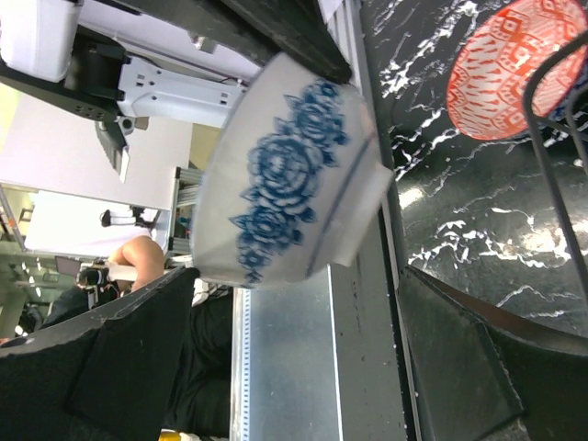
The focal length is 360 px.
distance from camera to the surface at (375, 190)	14 cm.
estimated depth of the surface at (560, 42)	30 cm.
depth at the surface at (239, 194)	12 cm.
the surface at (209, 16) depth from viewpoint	13 cm.
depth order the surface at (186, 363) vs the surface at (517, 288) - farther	The surface at (186, 363).
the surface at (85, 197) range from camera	212 cm.
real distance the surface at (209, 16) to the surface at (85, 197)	233 cm.
